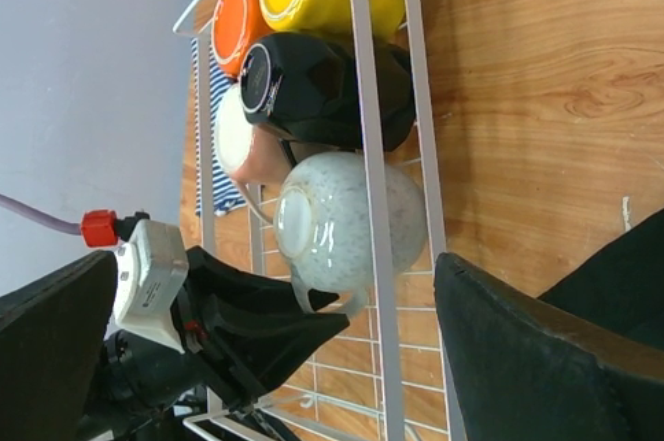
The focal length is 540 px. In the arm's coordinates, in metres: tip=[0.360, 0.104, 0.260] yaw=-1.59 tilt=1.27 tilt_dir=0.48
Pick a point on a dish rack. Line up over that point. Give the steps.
Dish rack: pixel (399, 432)
Where the gripper would land: (643, 264)
Gap right in the image ≈ -0.110 m
Gap up in the image ≈ -0.098 m
Image right, in the arm's axes = (cos(yaw), sin(yaw)) = (cos(-1.59), sin(-1.59)) = (-0.019, -1.000)
Image up, in the arm's axes = (-sin(yaw), cos(yaw)) = (1.000, -0.019)
Move = gap right × image right + gap up × image up = -0.110 × (-0.019, -1.000) + (-0.098) × (1.000, -0.019) = (-0.096, 0.112) m
Goal = tip + move = (0.360, 0.104) + (-0.096, 0.112) = (0.264, 0.216) m
Length of the move = √((-0.096)² + 0.112²) = 0.148 m
Lined up to begin with (within 0.02 m)? 0.148 ≥ 0.02, so no
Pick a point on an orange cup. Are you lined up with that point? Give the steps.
Orange cup: pixel (238, 23)
Where the gripper would land: (643, 264)
Gap right in the image ≈ -0.252 m
Gap up in the image ≈ 0.197 m
Image right, in the arm's axes = (cos(yaw), sin(yaw)) = (cos(-1.59), sin(-1.59)) = (-0.019, -1.000)
Image up, in the arm's axes = (-sin(yaw), cos(yaw)) = (1.000, -0.019)
Move = gap right × image right + gap up × image up = -0.252 × (-0.019, -1.000) + 0.197 × (1.000, -0.019) = (0.202, 0.248) m
Goal = tip + move = (0.360, 0.104) + (0.202, 0.248) = (0.562, 0.352) m
Length of the move = √(0.202² + 0.248²) = 0.320 m
Lined up (within 0.02 m)? 0.320 ≥ 0.02, so no
